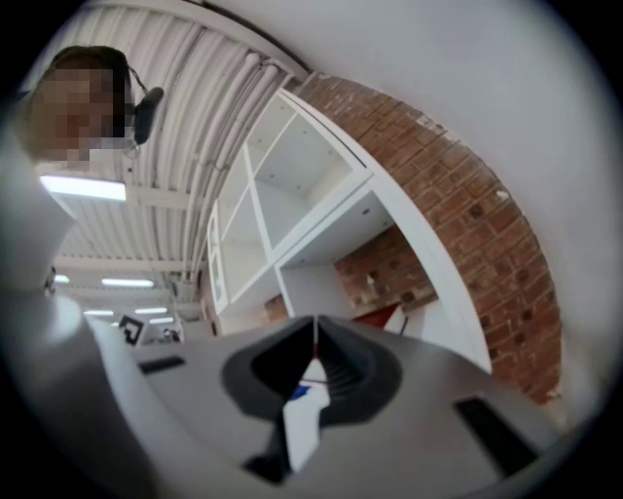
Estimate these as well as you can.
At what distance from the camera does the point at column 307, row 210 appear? Approximately 57.0 centimeters
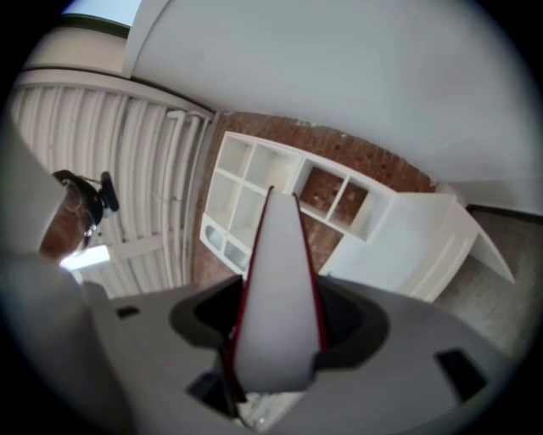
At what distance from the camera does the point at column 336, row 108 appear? Approximately 51.6 centimeters
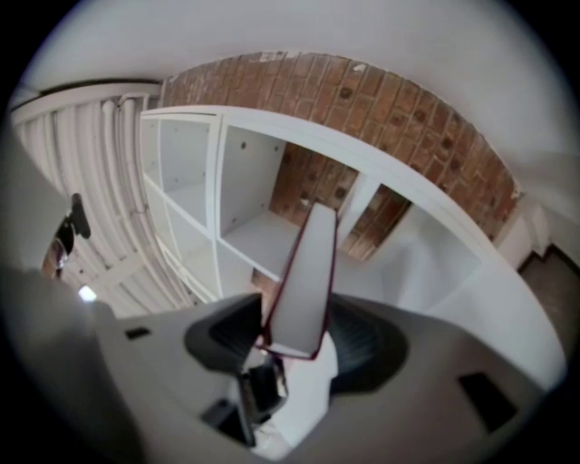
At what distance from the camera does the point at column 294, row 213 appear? Approximately 54.3 centimeters
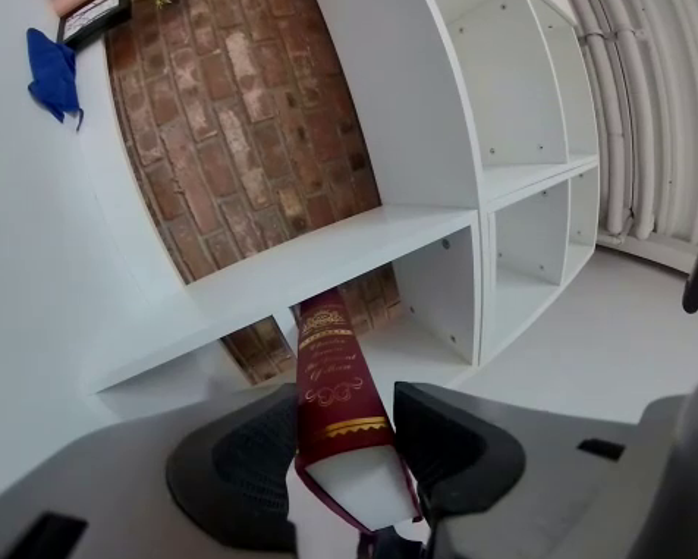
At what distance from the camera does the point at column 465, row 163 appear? Approximately 22.1 centimeters
